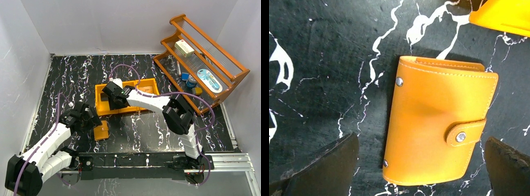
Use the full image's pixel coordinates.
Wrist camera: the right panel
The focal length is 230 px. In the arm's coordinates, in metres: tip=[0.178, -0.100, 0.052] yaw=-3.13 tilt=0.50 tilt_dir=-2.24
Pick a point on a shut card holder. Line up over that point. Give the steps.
Shut card holder: pixel (436, 119)
Spot straight below the gripper: (412, 125)
Error right in the image ≈ 0.017 m
Error up in the image ≈ 0.003 m
Image right, in the arm's axes = (cos(yaw), sin(yaw)) = (cos(-3.13), sin(-3.13)) = (-1.000, -0.012)
Image up, in the arm's axes = (-sin(yaw), cos(yaw)) = (0.012, -1.000)
Move = error right × image right + error up × image up = 0.017 × (-1.000, -0.012) + 0.003 × (0.012, -1.000) = (-0.017, -0.003) m
New position = tip + move = (0.178, -0.100) + (-0.017, -0.003) = (0.161, -0.103) m
Distance to move = √((-0.017)² + (-0.003)²) = 0.017 m
Lined up to begin with (within 0.02 m)? 0.017 < 0.02, so yes
